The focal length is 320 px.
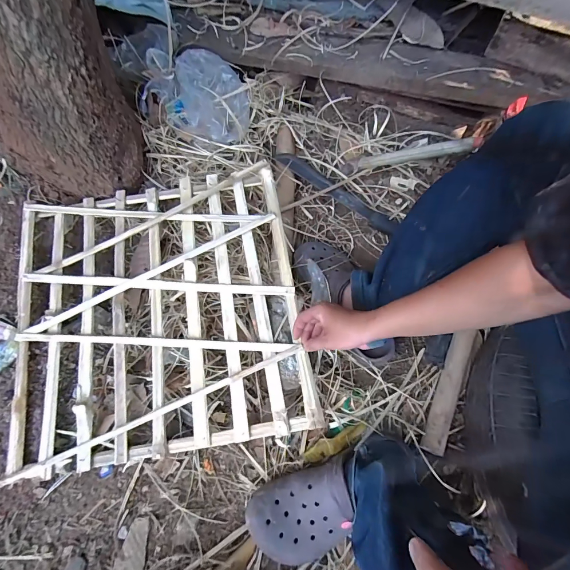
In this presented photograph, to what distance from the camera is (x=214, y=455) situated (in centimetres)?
55.3

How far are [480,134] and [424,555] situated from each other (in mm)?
915

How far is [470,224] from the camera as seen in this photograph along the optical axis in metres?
0.487

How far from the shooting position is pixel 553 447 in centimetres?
41.6

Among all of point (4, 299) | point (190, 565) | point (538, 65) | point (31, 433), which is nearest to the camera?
point (190, 565)

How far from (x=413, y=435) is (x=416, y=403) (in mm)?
55

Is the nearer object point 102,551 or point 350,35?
point 102,551

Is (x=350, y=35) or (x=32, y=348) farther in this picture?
(x=350, y=35)

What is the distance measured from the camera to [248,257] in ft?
1.995

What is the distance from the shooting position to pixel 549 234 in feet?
0.977

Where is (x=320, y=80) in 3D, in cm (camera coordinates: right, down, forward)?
(8.8, -51.2, 81.1)

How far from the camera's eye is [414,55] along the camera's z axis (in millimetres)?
776

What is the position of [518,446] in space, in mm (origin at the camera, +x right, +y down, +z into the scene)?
(329, 227, 456)

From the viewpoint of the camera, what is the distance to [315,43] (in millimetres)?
798

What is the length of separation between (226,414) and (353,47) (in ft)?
2.895

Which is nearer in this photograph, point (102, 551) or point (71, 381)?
point (102, 551)

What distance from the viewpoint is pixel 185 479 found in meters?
0.534

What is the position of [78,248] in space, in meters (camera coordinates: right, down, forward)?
(-0.445, -0.079, 0.695)

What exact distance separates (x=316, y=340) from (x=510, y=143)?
393mm

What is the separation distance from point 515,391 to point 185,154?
792 millimetres

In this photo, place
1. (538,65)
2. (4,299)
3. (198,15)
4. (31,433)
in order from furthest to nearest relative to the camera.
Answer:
(198,15), (538,65), (4,299), (31,433)

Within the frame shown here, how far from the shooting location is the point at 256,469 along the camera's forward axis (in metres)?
0.543

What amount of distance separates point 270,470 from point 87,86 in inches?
26.91
